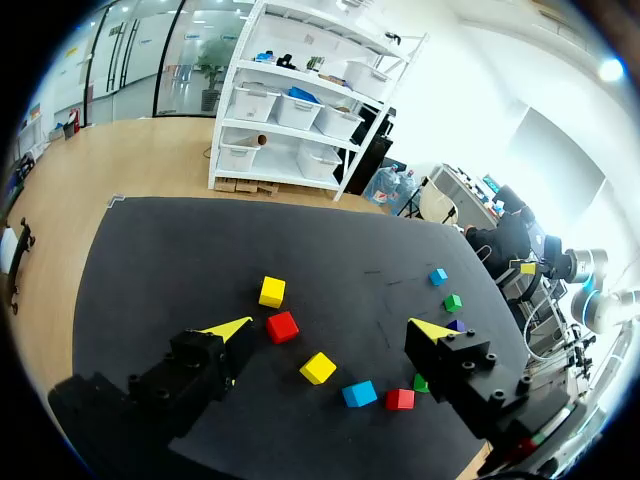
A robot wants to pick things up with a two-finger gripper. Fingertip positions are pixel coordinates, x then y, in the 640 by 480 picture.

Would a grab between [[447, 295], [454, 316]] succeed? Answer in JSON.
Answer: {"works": true}

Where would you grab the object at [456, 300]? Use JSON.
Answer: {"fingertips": [[446, 292], [455, 319]]}

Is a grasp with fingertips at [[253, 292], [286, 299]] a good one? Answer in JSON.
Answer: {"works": true}

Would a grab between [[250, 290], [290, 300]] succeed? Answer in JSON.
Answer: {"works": true}

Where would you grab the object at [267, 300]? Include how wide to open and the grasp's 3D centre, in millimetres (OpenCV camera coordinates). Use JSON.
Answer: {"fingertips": [[253, 291], [287, 299]], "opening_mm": 50, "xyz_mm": [-84, 73, 285]}

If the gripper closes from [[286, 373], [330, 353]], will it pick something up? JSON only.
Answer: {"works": true}

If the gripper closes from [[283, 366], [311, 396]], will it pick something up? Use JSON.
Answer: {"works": false, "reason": "slips"}

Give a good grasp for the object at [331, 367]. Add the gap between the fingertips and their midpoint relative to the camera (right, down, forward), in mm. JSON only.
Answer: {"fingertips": [[300, 355], [328, 383]], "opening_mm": 53, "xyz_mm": [-19, 163, 238]}

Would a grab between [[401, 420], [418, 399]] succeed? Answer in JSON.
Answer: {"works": false, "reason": "slips"}

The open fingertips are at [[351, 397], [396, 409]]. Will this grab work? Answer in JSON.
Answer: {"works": false, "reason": "finger_hits_object"}

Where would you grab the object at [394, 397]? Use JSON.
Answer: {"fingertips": [[375, 395], [414, 405]]}

